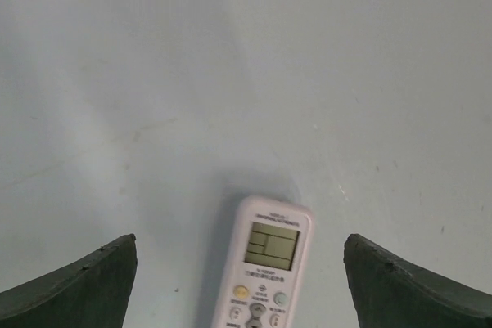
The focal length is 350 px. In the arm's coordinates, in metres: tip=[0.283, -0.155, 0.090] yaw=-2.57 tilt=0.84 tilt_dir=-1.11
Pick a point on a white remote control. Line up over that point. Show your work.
White remote control: pixel (273, 225)
Going straight down, the gripper lands at: (227, 221)
Offset right in the picture ≈ 0.028 m
Offset up in the picture ≈ -0.001 m
Picture right, in the arm's axes = (cos(yaw), sin(yaw)) = (cos(-2.57), sin(-2.57)) = (-0.841, -0.541)
Picture up, in the arm's axes = (-sin(yaw), cos(yaw)) = (0.541, -0.841)
Move = offset right × picture right + offset up × picture up = 0.028 × (-0.841, -0.541) + (-0.001) × (0.541, -0.841) = (-0.024, -0.014) m
Goal = tip + move = (0.283, -0.155) + (-0.024, -0.014) = (0.259, -0.169) m
Length of the move = √((-0.024)² + (-0.014)²) = 0.028 m
Lined up before moving (within 0.02 m)? 0.028 ≥ 0.02, so no
